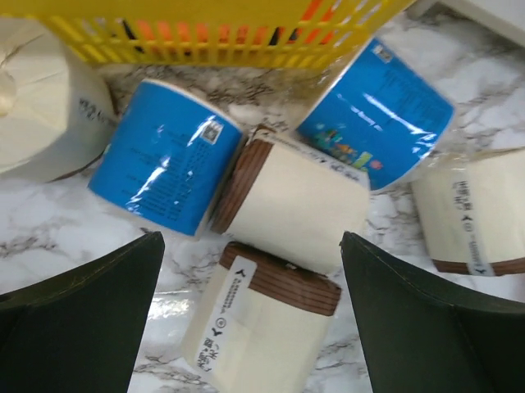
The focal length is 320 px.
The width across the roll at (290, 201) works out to eleven centimetres.
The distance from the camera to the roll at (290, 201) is twenty-five centimetres.
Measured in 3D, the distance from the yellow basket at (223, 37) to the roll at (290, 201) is sixteen centimetres.
